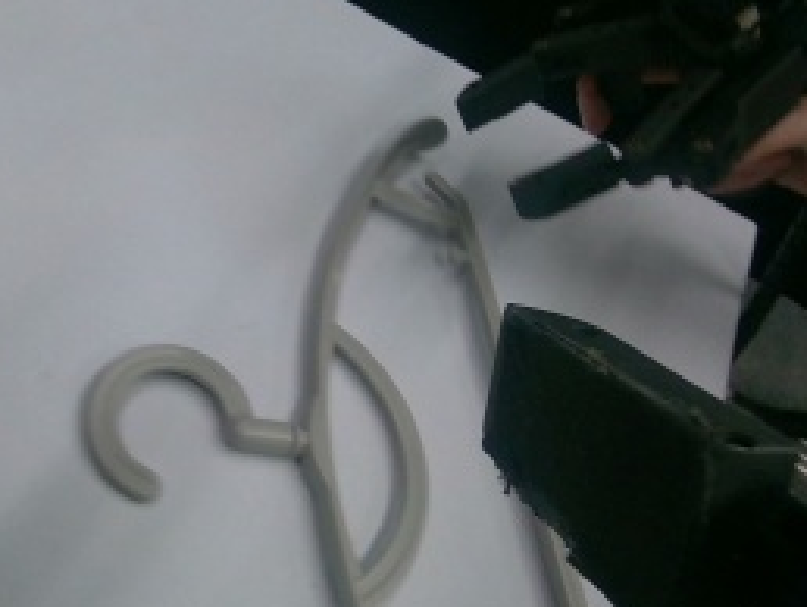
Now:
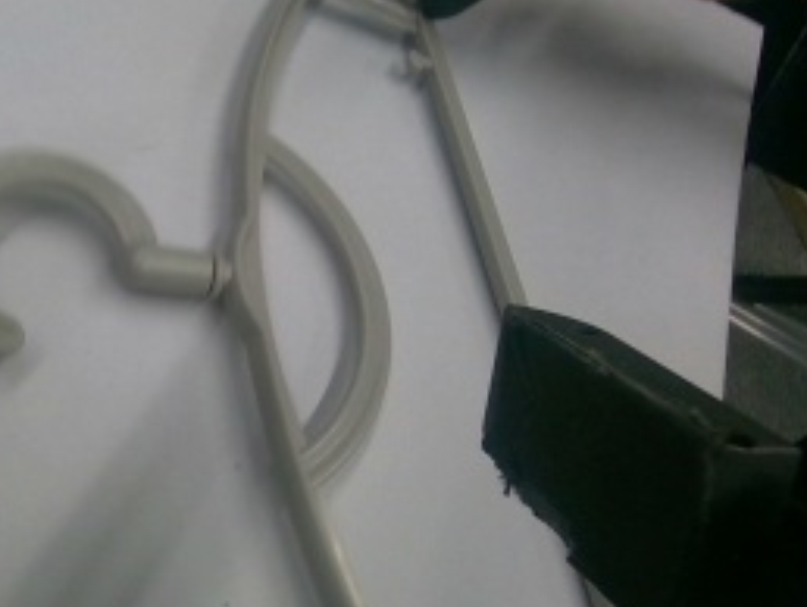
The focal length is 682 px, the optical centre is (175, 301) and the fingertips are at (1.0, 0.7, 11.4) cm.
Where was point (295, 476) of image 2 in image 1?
[351, 599]
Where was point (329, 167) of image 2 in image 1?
[383, 349]
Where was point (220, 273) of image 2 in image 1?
[299, 440]
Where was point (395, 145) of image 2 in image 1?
[438, 329]
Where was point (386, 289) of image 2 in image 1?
[426, 451]
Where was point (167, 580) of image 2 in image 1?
out of view
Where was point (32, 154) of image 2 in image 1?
[163, 349]
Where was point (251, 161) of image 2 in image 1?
[322, 346]
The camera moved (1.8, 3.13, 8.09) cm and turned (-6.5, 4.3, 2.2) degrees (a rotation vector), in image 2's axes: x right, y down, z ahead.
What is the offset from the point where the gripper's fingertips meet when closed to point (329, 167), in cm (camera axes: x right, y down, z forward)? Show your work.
Same point in image 1: (383, 349)
Lens distortion: small
With the camera's turn undone = (383, 349) rotated by (6.5, -4.3, -2.2) degrees = (328, 264)
Shift in y = 264 - 167 = 97 px
Pixels from centre = 264 - 301 = -37 px
Depth = (focal length · move down - pixels from centre · move ahead) / shift = (682 · 3.13 - (-37) · 8.09) / 97 = (2134.66 - (-299.33)) / 97 = 2433.99 / 97 = 25.1 cm
Right of the camera = (x - centre x) · depth / focal length = (329 - 175) · 25.1 / 682 = 5.7 cm
Down from the camera = (y - centre y) · depth / focal length = (167 - 301) · 25.1 / 682 = -4.9 cm
Offset = (right, down, depth) - fingertips = (5.7, -4.9, 25.1) - (1.0, 0.7, 11.4) = (4.7, -5.6, 13.7) cm
Would the fingertips close on that exact spot? no
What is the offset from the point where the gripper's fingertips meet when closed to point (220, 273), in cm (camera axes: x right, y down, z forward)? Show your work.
Same point in image 1: (299, 440)
Lens distortion: small
With the camera's turn undone = (299, 440) rotated by (6.5, -4.3, -2.2) degrees = (249, 356)
Shift in y = 356 - 273 = 83 px
Pixels from centre = 356 - 301 = 55 px
Depth = (focal length · move down - pixels from centre · move ahead) / shift = (682 · 3.13 - 55 · 8.09) / 83 = (2134.66 - 444.95) / 83 = 1689.71 / 83 = 20.4 cm
Right of the camera = (x - centre x) · depth / focal length = (220 - 175) · 20.4 / 682 = 1.3 cm
Down from the camera = (y - centre y) · depth / focal length = (273 - 301) · 20.4 / 682 = -0.8 cm
Offset = (right, down, depth) - fingertips = (1.3, -0.8, 20.4) - (1.0, 0.7, 11.4) = (0.3, -1.5, 9.0) cm
Would the fingertips close on that exact spot? no
